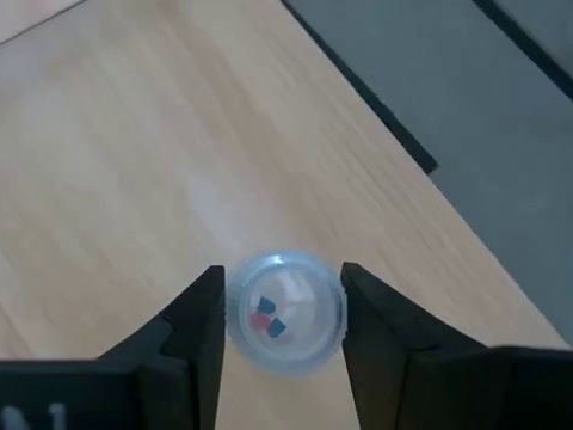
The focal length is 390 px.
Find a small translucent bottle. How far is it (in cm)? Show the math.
Pixel: (282, 313)
Opposite edges: (287, 252), (287, 374)
Span in pixels = 374 - 252 = 122 px
True span: about 3.0 cm
Distance from the camera = focal length * true span / span in pixels = 390 * 3.0 / 122 = 9.6 cm
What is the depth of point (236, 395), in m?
0.172
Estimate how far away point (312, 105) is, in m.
0.208
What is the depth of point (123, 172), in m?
0.191
